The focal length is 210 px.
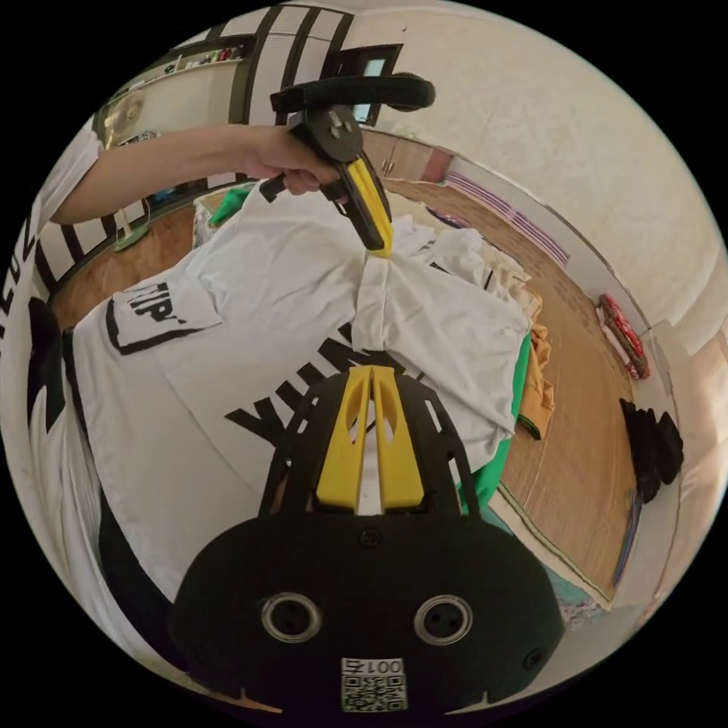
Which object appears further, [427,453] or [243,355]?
[243,355]

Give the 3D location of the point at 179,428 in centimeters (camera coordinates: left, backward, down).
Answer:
(17.3, -14.6, 5.6)

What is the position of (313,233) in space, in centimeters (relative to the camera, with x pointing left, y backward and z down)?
(8.3, -28.8, -21.1)

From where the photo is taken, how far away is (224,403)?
18.1cm

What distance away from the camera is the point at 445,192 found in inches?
47.90

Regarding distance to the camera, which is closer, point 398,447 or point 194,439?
point 398,447

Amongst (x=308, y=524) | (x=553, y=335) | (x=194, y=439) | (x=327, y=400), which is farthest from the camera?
(x=553, y=335)

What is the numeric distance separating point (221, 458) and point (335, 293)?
8.64 inches

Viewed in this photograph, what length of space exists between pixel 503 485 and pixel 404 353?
0.250 meters

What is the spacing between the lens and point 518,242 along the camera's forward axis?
1046 mm

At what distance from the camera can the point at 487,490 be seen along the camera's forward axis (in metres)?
0.220

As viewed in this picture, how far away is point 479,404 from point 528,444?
0.637 feet

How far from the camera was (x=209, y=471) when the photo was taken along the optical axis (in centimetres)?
13.8

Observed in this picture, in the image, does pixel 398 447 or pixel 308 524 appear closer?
pixel 308 524

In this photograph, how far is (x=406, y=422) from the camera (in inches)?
3.20

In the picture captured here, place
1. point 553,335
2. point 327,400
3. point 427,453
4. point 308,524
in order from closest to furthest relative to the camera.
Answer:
point 308,524
point 427,453
point 327,400
point 553,335

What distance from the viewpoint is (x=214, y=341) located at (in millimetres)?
217

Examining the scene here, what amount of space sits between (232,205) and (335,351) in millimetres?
437

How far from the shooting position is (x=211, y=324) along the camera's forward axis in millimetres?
226

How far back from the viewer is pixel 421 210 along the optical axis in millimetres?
508

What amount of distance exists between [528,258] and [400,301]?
1.220 meters

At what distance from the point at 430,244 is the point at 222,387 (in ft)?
1.359

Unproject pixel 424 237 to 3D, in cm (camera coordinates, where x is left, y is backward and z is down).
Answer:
(-11.3, -36.1, -25.5)
